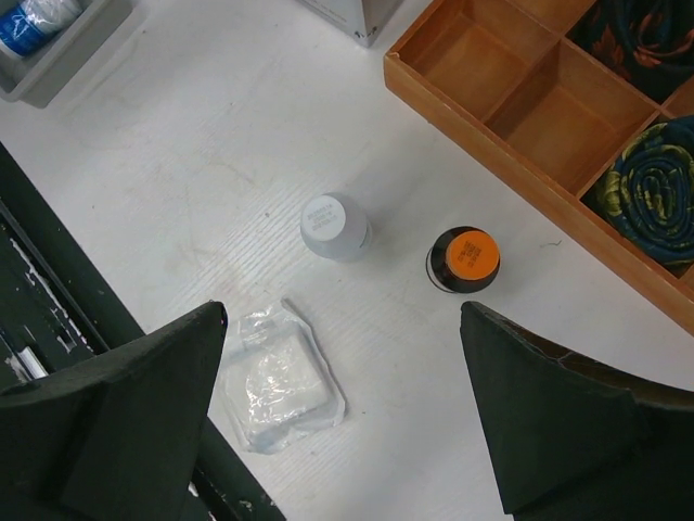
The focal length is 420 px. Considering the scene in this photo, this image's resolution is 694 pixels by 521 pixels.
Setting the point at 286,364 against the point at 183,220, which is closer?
the point at 286,364

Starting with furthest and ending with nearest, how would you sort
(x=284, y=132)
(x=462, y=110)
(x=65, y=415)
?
(x=284, y=132)
(x=462, y=110)
(x=65, y=415)

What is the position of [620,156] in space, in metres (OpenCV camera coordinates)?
(0.182, -0.070, 0.278)

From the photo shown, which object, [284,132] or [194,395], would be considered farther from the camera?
[284,132]

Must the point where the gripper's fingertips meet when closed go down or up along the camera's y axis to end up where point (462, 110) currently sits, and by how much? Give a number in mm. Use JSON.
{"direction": "up", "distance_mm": 125}

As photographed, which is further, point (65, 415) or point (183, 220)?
point (183, 220)

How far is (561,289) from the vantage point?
328 millimetres

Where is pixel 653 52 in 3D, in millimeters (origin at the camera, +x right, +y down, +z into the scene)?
(199, -136, 273)

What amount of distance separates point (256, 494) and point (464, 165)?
0.326 metres

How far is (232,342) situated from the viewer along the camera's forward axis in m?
0.353

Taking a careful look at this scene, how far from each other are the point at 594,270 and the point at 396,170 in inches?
6.85

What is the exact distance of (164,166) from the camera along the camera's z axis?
0.380 meters

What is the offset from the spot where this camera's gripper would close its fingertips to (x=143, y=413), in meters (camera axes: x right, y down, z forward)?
(-0.041, 0.015, -0.060)

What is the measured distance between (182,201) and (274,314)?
0.132m

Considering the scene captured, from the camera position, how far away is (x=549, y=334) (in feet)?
1.071

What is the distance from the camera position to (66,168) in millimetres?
393

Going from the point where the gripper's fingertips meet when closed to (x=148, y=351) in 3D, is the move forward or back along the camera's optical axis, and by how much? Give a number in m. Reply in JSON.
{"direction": "back", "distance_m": 0.052}

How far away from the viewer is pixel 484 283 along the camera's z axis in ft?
0.859

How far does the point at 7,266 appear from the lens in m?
0.390

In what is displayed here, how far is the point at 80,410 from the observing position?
0.223 ft

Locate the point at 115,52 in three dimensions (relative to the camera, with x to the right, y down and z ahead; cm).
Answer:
(-21.8, -19.7, 39.5)

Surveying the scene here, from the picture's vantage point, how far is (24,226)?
0.400m

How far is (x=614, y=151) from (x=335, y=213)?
221 mm

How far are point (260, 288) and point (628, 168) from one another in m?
0.287

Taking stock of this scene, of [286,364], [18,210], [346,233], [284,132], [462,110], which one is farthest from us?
[18,210]

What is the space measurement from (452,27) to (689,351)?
313mm

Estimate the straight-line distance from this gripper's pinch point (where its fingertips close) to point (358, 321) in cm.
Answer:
20.0
